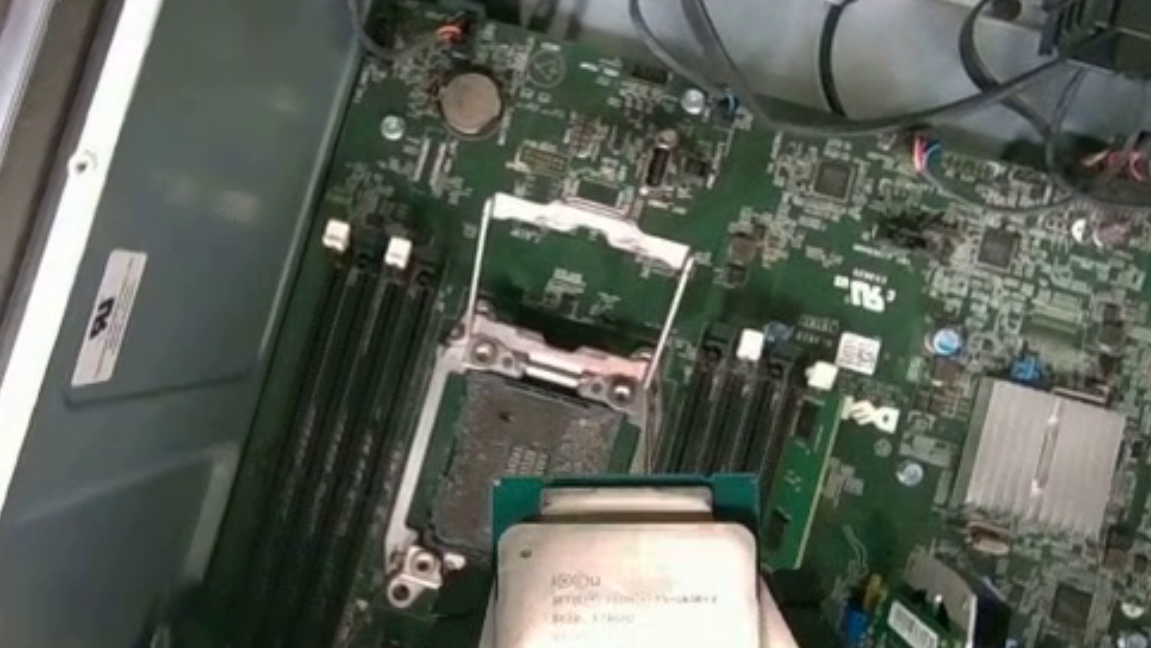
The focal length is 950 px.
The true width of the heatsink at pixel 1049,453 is 4.7 centimetres.
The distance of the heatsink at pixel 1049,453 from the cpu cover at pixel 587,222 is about 16.5 centimetres.
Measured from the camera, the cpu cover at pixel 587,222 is 31.5 centimetres away.
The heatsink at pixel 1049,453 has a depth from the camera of 29.9 centimetres.
